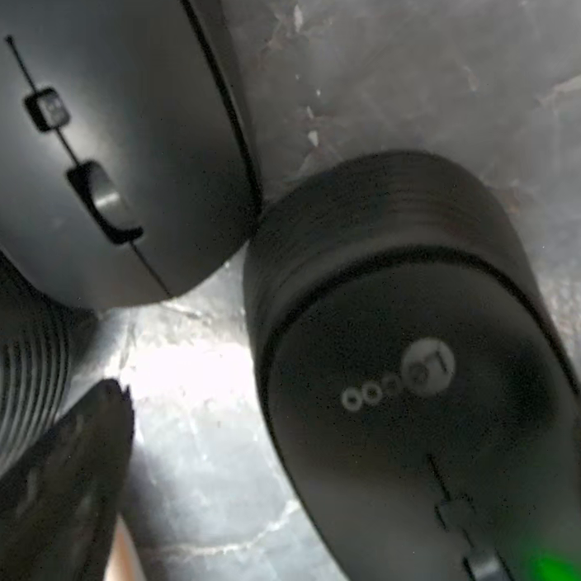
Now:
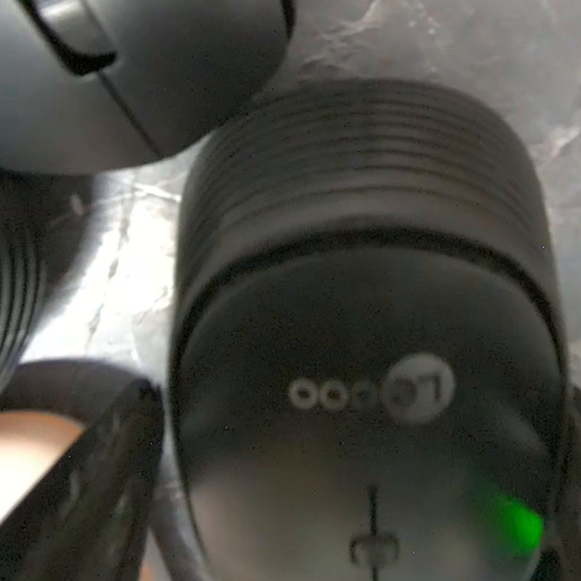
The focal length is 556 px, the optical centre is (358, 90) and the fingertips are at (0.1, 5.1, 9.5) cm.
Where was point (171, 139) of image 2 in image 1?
[178, 284]
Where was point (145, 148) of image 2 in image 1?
[161, 292]
